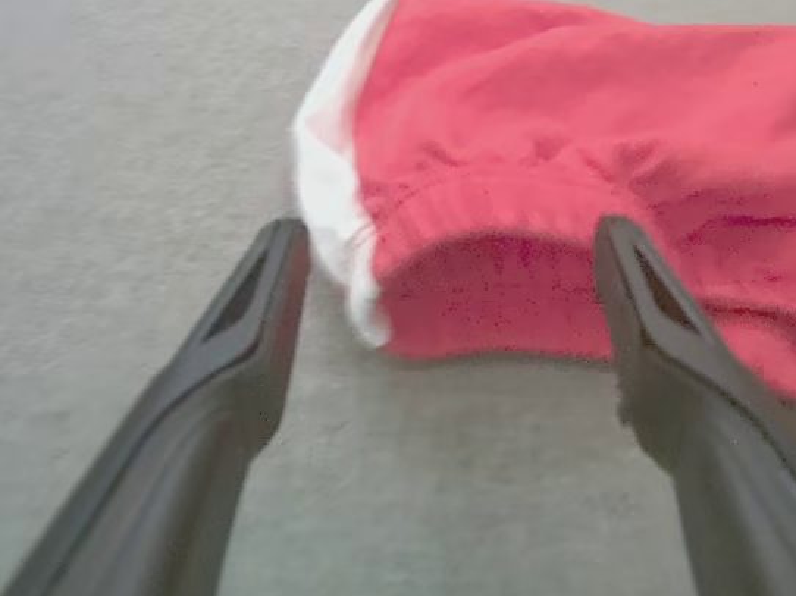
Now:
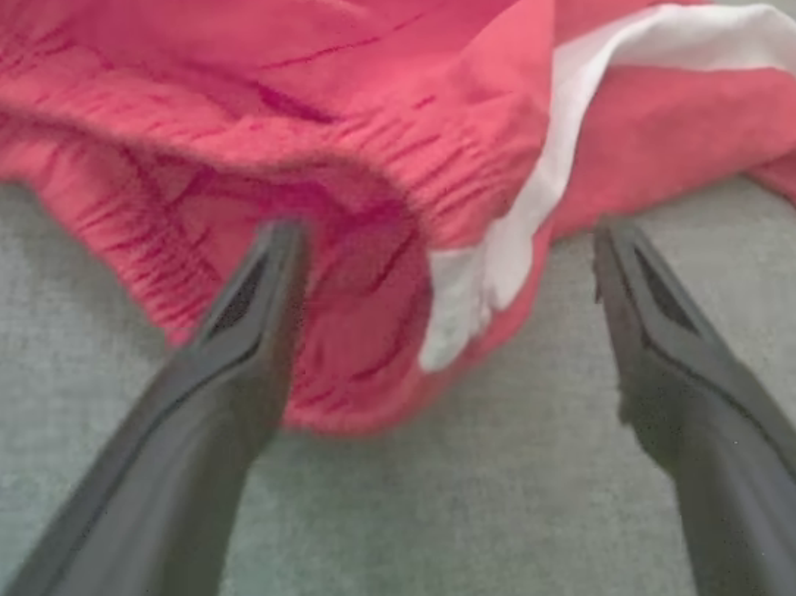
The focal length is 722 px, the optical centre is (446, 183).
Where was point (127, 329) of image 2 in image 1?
hidden
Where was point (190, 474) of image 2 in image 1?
on the gripper
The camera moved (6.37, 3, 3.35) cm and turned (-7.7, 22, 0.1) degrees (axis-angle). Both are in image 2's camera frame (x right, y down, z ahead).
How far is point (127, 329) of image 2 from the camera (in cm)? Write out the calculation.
Match in image 1: hidden, so can't triangulate
Estimated depth ≈ 13.1 cm
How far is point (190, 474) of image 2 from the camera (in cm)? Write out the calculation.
Match in image 1: it moves with the camera, so can't triangulate
Estimated depth ≈ 6.7 cm
